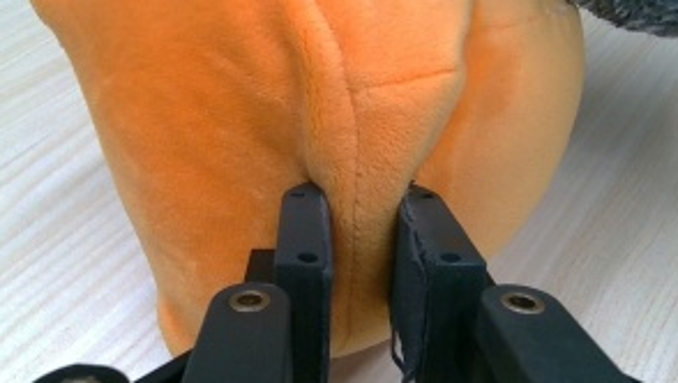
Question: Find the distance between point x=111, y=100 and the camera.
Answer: Approximately 10.3 cm.

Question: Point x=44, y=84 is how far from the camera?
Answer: Approximately 23.0 cm.

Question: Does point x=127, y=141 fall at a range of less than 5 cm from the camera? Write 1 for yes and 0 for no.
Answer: 0

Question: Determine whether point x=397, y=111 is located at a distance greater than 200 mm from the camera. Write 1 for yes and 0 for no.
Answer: 0

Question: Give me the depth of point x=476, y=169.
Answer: Approximately 10.8 cm.

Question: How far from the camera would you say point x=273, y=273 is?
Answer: Approximately 8.3 cm.

